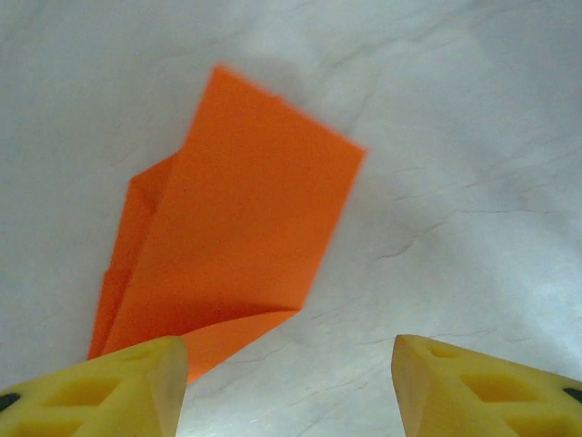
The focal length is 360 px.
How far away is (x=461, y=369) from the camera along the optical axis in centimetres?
7.1

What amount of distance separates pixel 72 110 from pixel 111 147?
0.03 m

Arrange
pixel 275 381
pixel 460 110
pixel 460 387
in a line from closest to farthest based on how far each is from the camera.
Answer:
pixel 460 387
pixel 275 381
pixel 460 110

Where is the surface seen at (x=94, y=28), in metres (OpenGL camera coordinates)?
(-0.099, 0.099, -0.183)

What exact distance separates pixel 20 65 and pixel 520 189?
1.033ft

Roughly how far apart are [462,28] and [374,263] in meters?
0.18

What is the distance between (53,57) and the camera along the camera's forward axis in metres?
0.18

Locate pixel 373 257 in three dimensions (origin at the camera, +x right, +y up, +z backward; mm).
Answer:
(54, -23, -219)

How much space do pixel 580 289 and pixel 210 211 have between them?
27.9 centimetres

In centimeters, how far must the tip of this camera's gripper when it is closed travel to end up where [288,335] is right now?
11.3

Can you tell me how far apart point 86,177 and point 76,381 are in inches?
5.29

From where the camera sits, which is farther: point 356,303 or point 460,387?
point 356,303

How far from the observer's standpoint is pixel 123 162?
0.18 m

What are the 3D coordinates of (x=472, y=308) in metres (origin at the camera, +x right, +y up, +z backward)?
(0.125, -0.059, -0.237)

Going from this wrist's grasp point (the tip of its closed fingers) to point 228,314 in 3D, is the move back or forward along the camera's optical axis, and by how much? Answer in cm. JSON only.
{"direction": "forward", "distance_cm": 9.3}

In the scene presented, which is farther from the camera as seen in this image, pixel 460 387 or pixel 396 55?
pixel 396 55

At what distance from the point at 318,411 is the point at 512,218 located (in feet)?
0.61

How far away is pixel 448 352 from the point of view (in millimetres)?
79

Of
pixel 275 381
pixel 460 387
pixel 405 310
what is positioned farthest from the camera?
pixel 405 310

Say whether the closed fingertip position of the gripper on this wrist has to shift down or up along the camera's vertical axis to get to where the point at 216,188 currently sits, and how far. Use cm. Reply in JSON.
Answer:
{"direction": "up", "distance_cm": 5.1}

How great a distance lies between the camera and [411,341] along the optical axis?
83mm

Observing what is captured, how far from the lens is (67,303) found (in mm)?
173

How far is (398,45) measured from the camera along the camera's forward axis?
234 mm

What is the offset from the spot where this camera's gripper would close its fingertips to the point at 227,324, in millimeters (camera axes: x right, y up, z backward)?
(-31, -20, -94)

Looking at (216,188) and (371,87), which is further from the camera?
(371,87)

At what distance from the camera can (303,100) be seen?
21.3 centimetres

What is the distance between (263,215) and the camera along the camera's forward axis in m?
0.19
